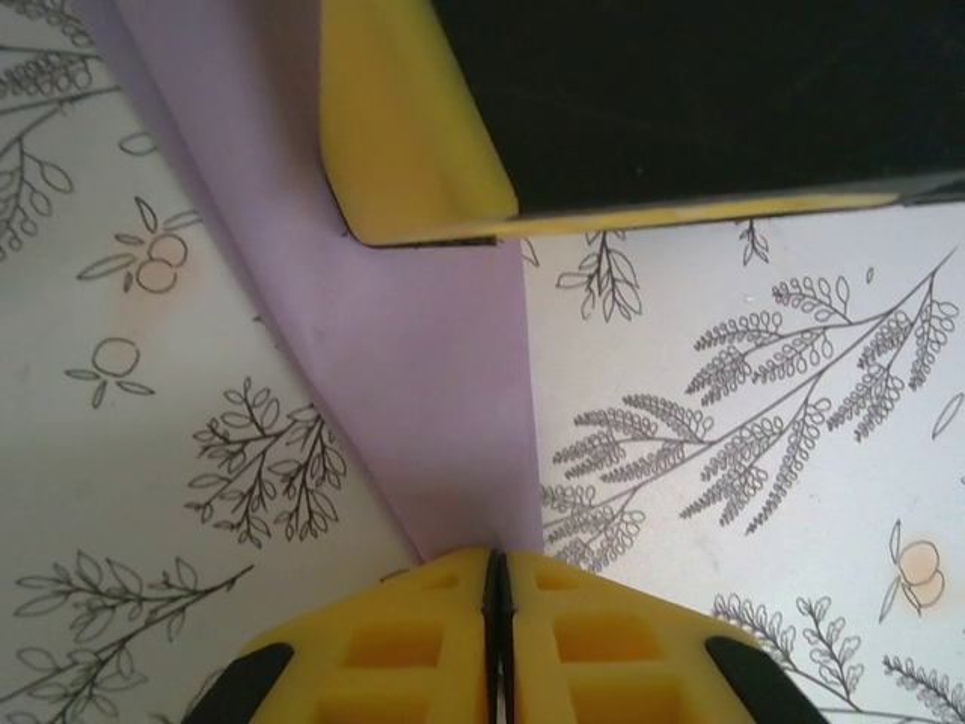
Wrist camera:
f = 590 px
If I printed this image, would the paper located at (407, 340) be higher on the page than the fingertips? Yes.
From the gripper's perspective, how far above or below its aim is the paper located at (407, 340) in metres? Roughly 0.035m up.
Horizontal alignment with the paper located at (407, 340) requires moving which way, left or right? left
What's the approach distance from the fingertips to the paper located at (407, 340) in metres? About 0.015m, forward only.
